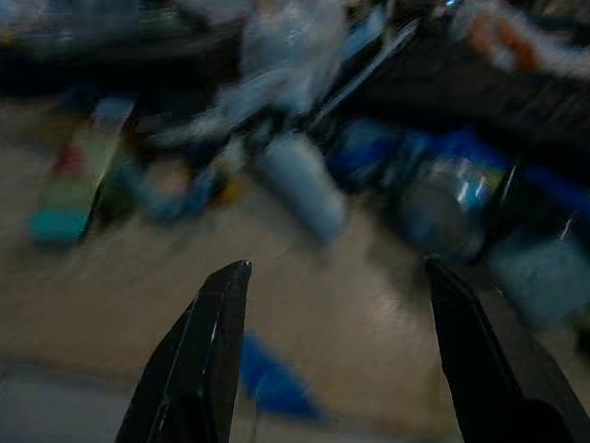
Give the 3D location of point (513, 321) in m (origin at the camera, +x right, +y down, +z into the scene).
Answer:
(0.040, 0.018, 0.077)

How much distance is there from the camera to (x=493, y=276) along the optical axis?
0.215 metres

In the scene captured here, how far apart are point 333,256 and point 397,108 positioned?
13.0 cm

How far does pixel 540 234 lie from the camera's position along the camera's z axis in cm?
20.7

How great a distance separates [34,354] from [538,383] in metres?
0.205

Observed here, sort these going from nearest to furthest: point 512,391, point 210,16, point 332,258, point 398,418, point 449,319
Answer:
point 512,391 → point 449,319 → point 398,418 → point 332,258 → point 210,16

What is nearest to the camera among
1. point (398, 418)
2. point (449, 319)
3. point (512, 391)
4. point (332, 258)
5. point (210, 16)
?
point (512, 391)

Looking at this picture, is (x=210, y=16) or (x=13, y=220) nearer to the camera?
(x=13, y=220)

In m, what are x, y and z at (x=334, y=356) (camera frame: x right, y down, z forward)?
(0.018, 0.062, 0.197)

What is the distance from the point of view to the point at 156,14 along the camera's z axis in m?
0.425

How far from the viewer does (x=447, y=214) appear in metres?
0.233

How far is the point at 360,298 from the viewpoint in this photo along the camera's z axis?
22.6cm

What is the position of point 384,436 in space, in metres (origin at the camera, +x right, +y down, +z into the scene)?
(0.036, 0.085, 0.170)

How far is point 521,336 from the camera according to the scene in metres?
0.075

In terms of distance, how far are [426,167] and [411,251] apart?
0.051 m

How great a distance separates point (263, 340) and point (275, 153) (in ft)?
0.425

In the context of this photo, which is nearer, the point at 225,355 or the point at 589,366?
the point at 225,355

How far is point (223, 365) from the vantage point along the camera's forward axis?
0.083 m

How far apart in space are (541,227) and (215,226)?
18.6cm

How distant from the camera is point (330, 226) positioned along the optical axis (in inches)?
10.26

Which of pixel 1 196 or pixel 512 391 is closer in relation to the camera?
pixel 512 391

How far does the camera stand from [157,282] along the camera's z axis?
0.769 ft
